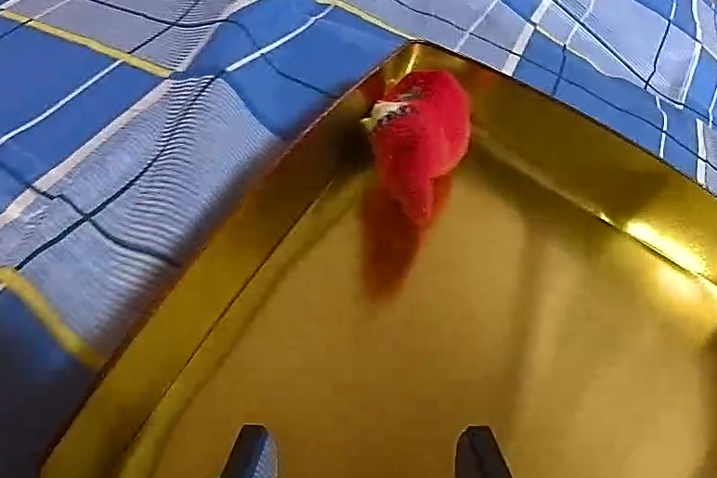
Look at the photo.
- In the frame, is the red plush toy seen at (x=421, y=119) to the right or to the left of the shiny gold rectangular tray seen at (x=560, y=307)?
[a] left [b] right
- [a] left
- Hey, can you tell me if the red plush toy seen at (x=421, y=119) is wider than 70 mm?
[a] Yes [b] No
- [b] No
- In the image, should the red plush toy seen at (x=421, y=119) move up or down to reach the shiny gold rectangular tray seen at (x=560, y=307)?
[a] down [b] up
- [a] down
